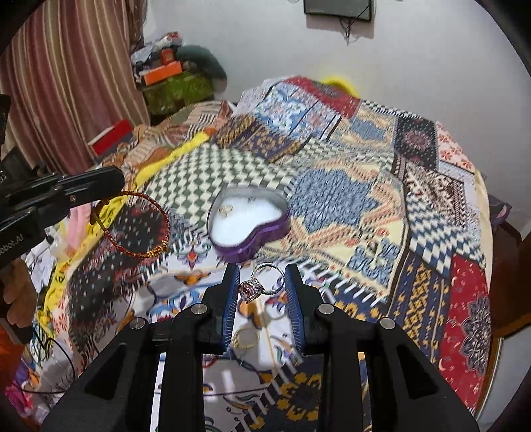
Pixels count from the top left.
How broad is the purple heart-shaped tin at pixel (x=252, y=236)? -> roughly 101 mm
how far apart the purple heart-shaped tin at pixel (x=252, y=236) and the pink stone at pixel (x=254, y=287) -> roughly 95 mm
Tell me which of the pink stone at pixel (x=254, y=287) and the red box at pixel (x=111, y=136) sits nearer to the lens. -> the pink stone
